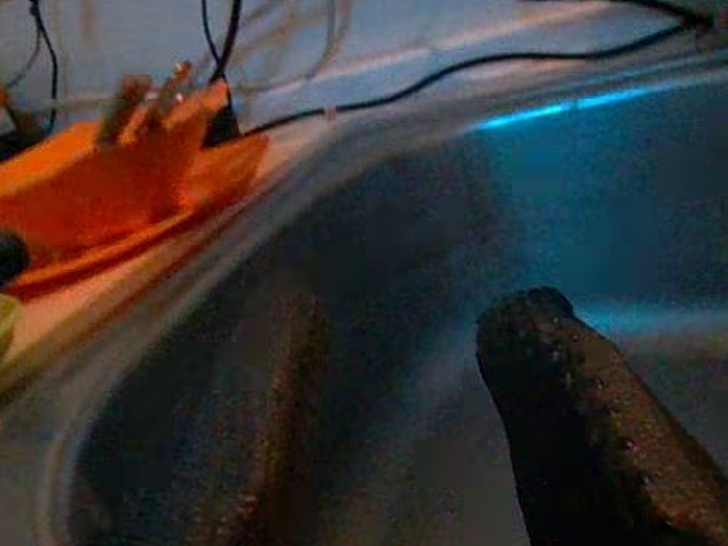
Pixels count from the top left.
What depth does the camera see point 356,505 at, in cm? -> 33.1 cm
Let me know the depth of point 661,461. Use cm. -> 6.2 cm
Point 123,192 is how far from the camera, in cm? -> 34.5 cm
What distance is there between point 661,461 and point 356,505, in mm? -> 292 mm
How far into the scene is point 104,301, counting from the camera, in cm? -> 28.8 cm
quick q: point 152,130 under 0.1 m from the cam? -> no
